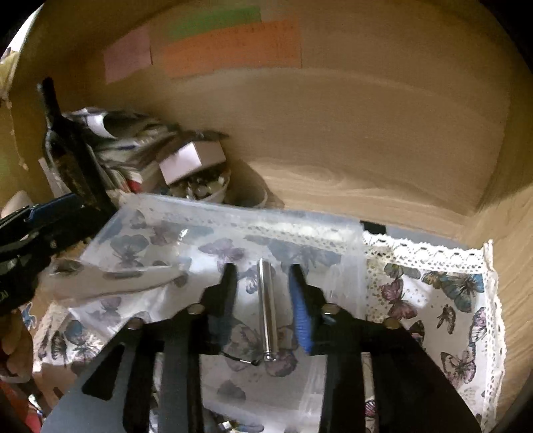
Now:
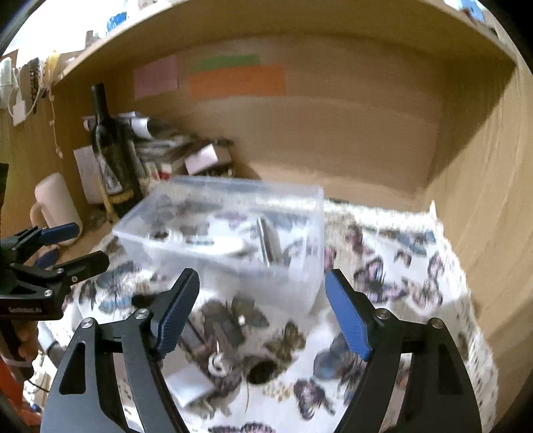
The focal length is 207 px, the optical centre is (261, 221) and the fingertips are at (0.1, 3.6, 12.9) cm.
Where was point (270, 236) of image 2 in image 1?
[274, 292]
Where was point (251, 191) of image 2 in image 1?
[251, 212]
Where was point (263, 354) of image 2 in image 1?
out of view
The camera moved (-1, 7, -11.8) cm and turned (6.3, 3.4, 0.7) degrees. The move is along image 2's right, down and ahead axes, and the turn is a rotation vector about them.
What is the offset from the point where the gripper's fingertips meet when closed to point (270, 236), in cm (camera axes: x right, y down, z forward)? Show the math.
Same point in image 1: (274, 292)
Lens distortion: small
Corrected for the turn = (274, 292) rotated by (-6.3, -3.4, -0.7) degrees = (263, 318)
Parallax in y = 318 - 236 = 82 px
Pixels from centre = 318 - 221 = 97 px
Depth = (focal length · move down - pixels from centre · move ahead) / parallax = (207 · 7 - 97 · (-11.8)) / 82 = (1449 - (-1144.6)) / 82 = 2593.6 / 82 = 31.6 cm
Right of the camera = (x - centre x) · depth / focal length = (270 - 261) · 31.6 / 207 = 1.4 cm
Down from the camera = (y - centre y) · depth / focal length = (236 - 221) · 31.6 / 207 = 2.3 cm
Offset = (right, down, depth) - fingertips = (1.4, 2.3, 31.6) - (0.1, 3.6, 12.9) = (1.3, -1.3, 18.7) cm
If I closed now, would that point be between the fingertips? no
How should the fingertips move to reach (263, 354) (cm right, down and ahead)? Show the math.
Same point in image 1: out of view, so can't triangulate
Depth by eye ≈ 17.3 cm
Right of the camera ≈ 0.2 cm
Down from the camera ≈ 13.2 cm
Offset = (right, down, depth) - fingertips = (0.2, 13.2, 17.3) - (0.1, 3.6, 12.9) = (0.1, 9.6, 4.4) cm
If I closed now, would that point be between the fingertips? no
